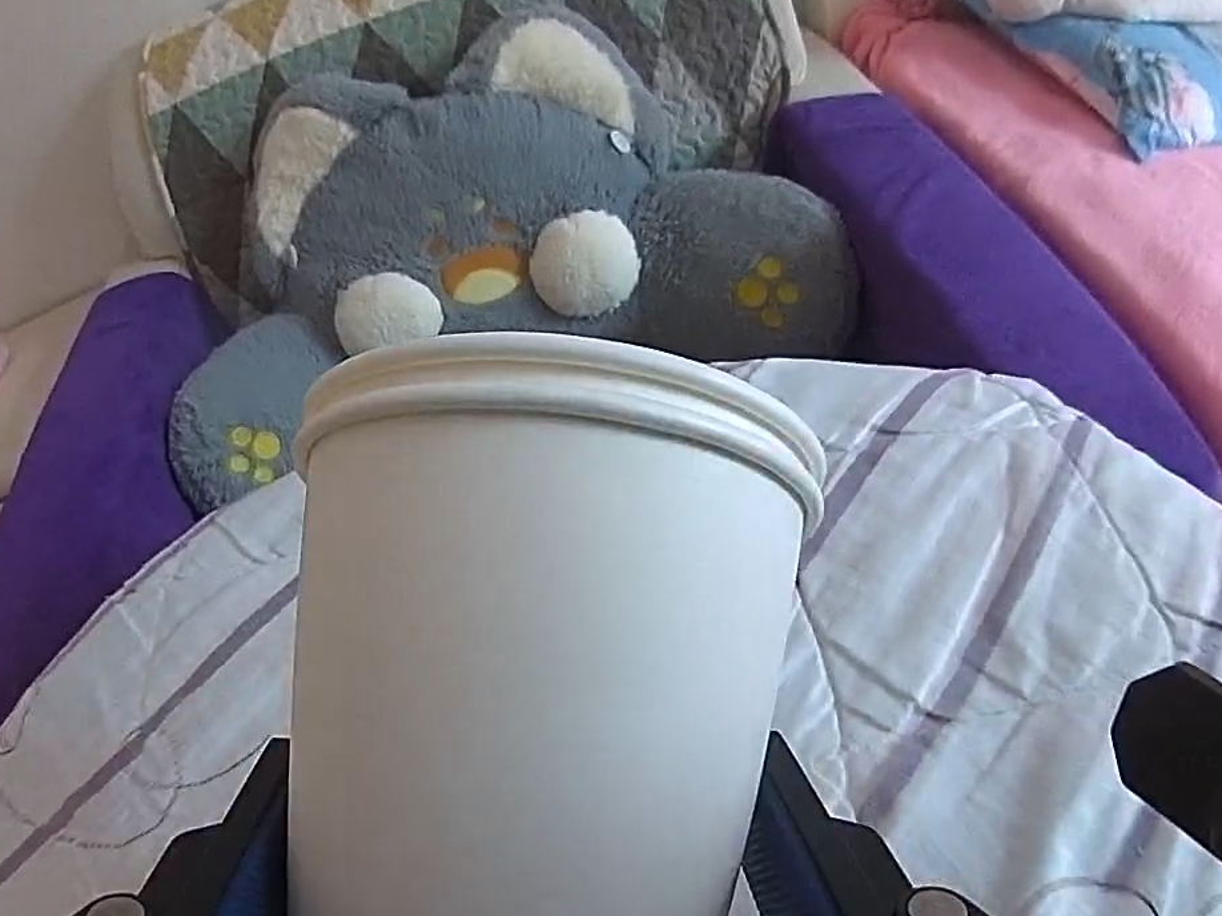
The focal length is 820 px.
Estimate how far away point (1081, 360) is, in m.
0.427
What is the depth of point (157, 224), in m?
0.803
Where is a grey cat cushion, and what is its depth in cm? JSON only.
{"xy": [510, 201], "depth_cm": 66.8}
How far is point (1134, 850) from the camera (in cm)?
15.3
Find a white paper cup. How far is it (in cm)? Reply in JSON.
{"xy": [554, 538], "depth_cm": 8.3}
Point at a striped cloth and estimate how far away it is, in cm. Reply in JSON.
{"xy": [999, 562], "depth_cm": 21.3}
